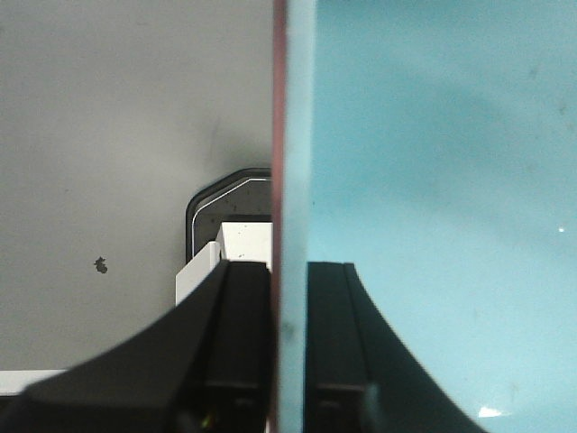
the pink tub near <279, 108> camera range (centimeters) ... 8.6
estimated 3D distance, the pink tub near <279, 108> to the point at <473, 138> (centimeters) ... 12.5
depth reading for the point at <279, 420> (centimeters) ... 8.3
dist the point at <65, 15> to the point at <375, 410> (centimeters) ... 110.0
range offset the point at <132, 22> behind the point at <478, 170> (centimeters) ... 74.1
